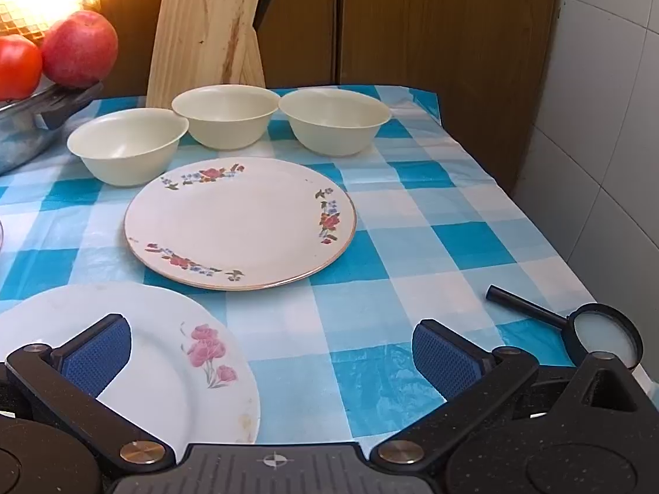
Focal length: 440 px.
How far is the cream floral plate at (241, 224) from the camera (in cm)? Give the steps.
Physical size ≈ 17.1 cm
Edge pixels: (124, 224), (356, 224)
Apparent size = 356 − 124 = 232 px
Depth = focal length × physical size / apparent size = 440 × 17.1 / 232 = 32.4 cm
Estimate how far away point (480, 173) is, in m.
0.42
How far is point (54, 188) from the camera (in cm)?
38.4
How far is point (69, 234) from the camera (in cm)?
32.8
